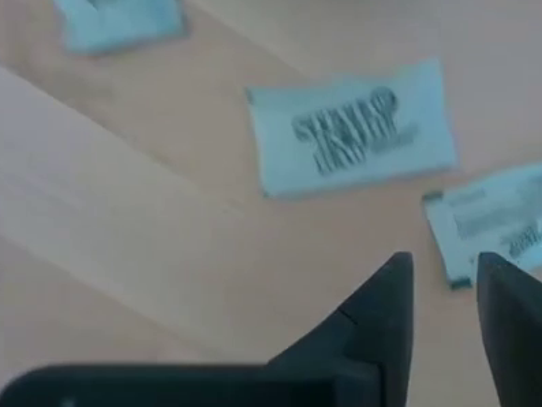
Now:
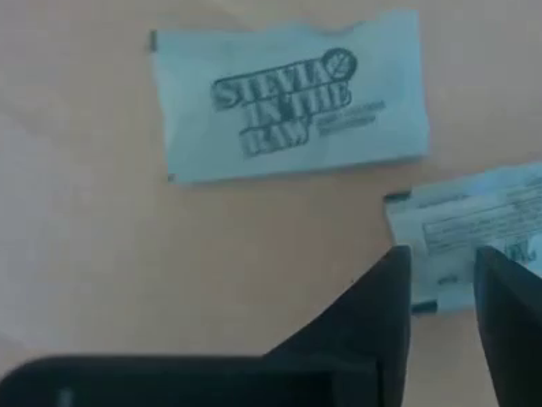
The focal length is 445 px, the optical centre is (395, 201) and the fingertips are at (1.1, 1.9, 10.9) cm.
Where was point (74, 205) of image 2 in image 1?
[192, 215]
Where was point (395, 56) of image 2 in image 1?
[425, 93]
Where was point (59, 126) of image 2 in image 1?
[182, 159]
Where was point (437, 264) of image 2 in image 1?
[467, 245]
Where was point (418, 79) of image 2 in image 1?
[444, 109]
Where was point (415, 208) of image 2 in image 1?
[447, 203]
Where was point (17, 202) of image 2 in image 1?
[153, 215]
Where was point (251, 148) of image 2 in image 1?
[323, 167]
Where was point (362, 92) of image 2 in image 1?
[402, 121]
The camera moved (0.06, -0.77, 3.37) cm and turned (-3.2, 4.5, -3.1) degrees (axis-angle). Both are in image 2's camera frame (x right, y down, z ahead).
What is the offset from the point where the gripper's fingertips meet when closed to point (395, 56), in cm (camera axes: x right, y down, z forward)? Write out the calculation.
Match in image 1: (425, 93)
Lens distortion: small
Corrected for the turn = (425, 93) rotated by (3.2, -4.5, 3.1) degrees = (397, 67)
Shift in y = 67 − 56 = 11 px
Pixels from centre = 67 − 201 = -134 px
Depth = (focal length × move down − pixels from centre × move ahead) / shift = (445 × (-0.77) − (-134) × 3.37) / 11 = (-342.65 − (-451.58)) / 11 = 108.93 / 11 = 9.9 cm
Right of the camera = (x − centre x) × depth / focal length = (395 − 395) × 9.9 / 445 = 0.0 cm
Down from the camera = (y − centre y) × depth / focal length = (56 − 201) × 9.9 / 445 = -3.2 cm
From the fingertips = (right, down, depth) − fingertips = (0.0, -3.2, 9.9) − (1.1, 1.9, 10.9) = (-1.1, -5.1, -1.0) cm
Would the fingertips close on that exact spot? no
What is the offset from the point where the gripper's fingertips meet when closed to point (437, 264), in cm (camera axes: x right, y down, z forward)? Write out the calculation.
Match in image 1: (467, 245)
Lens distortion: small
Corrected for the turn = (467, 245) rotated by (3.2, -4.5, 3.1) degrees = (430, 223)
Shift in y = 223 − 264 = -41 px
Pixels from centre = 223 − 201 = 22 px
Depth = (focal length × move down − pixels from centre × move ahead) / shift = (445 × (-0.77) − 22 × 3.37) / (-41) = (-342.65 − 74.14) / (-41) = -416.79 / (-41) = 10.2 cm
Right of the camera = (x − centre x) × depth / focal length = (437 − 395) × 10.2 / 445 = 1.0 cm
Down from the camera = (y − centre y) × depth / focal length = (264 − 201) × 10.2 / 445 = 1.4 cm
From the fingertips = (right, down, depth) − fingertips = (1.0, 1.4, 10.2) − (1.1, 1.9, 10.9) = (-0.1, -0.5, -0.7) cm
Would the fingertips close on that exact spot? yes
